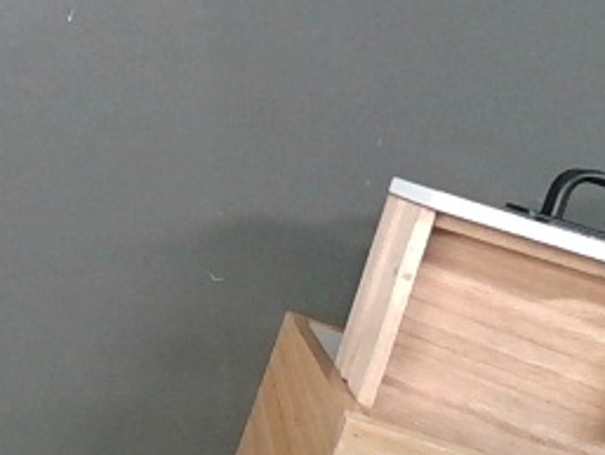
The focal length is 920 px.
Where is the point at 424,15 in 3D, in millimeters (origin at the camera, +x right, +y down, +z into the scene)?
(82, -145, 633)

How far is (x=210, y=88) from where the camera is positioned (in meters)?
0.618

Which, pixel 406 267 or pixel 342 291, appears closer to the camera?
pixel 406 267

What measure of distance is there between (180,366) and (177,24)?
0.781 feet

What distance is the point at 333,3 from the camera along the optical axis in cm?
62.2

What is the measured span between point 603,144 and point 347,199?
183mm

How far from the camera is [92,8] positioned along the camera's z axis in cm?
59.7

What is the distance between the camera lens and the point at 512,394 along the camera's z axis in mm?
547

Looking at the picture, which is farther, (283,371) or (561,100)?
(561,100)

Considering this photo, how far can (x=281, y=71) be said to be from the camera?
0.624 meters

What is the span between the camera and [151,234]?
24.71 inches

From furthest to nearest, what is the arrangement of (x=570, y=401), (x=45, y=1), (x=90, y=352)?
(x=90, y=352), (x=45, y=1), (x=570, y=401)

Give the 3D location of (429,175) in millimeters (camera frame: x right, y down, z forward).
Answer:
(86, -37, 652)

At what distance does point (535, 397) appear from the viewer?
1.801 feet

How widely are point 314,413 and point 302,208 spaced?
0.179 m

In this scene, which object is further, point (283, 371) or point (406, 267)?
point (283, 371)

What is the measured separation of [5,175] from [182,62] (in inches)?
5.67

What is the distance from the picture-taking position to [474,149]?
0.654m

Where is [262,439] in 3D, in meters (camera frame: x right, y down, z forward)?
(-0.028, 0.136, 0.601)

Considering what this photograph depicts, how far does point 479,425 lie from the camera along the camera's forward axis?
21.50 inches

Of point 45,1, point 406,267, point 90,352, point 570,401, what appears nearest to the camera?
point 406,267

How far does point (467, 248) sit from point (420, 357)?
0.219 ft

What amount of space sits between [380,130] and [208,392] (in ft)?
0.720
